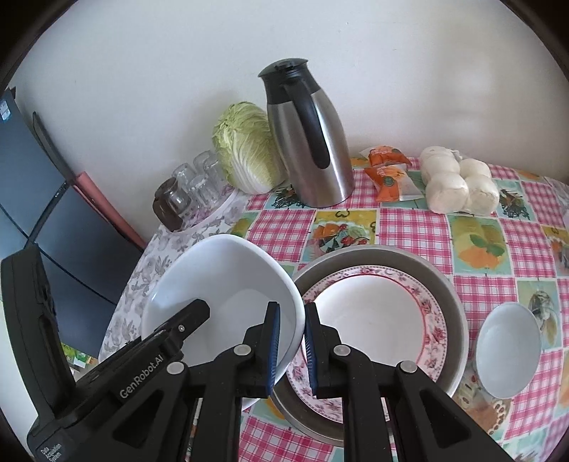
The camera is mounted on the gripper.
**Question:** Would pixel (134,315) be farther from the viewpoint than pixel (391,186)?
A: No B: Yes
**Answer:** B

